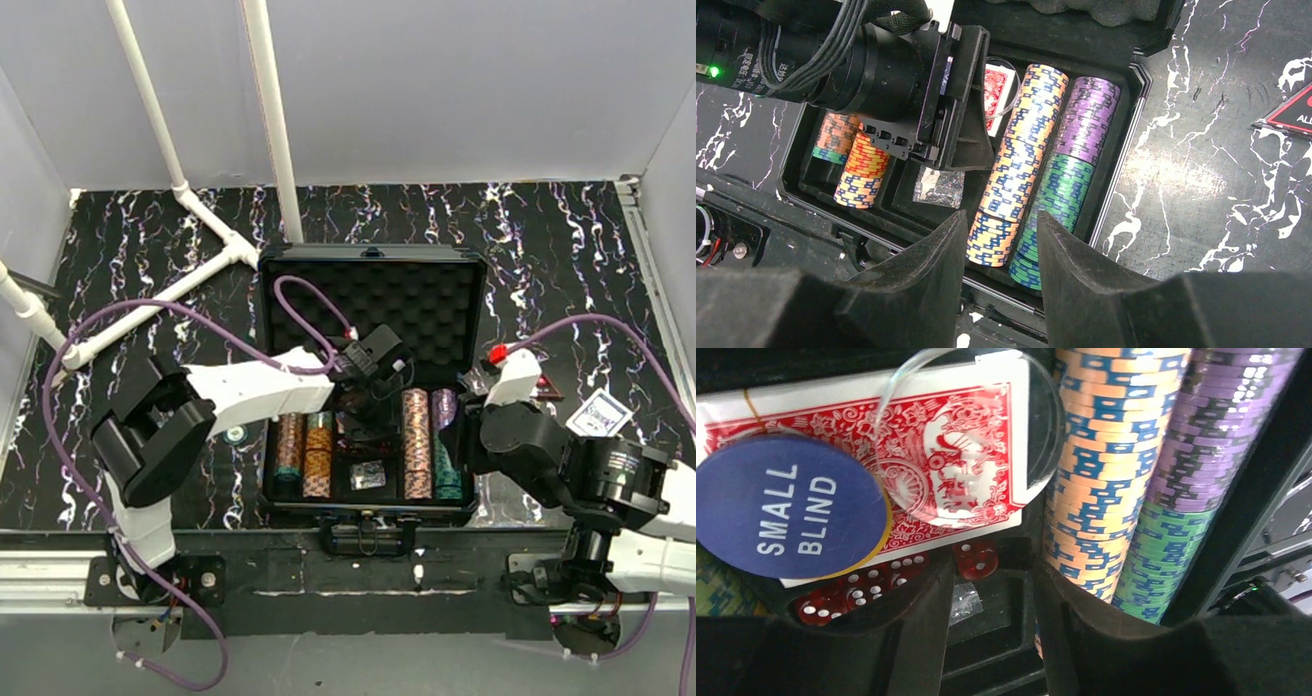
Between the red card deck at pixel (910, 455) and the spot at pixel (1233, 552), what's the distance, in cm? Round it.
approx. 17 centimeters

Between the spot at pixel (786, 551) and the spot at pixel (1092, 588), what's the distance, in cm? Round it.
approx. 12 centimeters

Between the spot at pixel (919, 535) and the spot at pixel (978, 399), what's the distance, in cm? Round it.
approx. 5 centimeters

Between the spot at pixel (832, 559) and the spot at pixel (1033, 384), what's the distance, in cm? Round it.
approx. 8 centimeters

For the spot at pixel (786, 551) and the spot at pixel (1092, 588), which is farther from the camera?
the spot at pixel (1092, 588)

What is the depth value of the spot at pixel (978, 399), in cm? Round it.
approx. 9 centimeters

